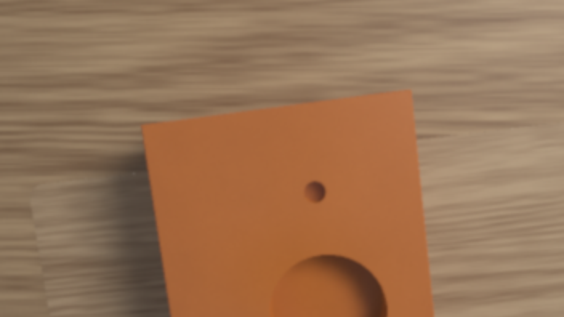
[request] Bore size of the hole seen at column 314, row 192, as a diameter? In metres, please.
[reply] 0.01 m
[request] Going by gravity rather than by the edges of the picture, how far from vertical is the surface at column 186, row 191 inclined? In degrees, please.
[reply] 90°
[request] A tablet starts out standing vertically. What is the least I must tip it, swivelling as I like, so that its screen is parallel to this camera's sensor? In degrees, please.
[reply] 87°
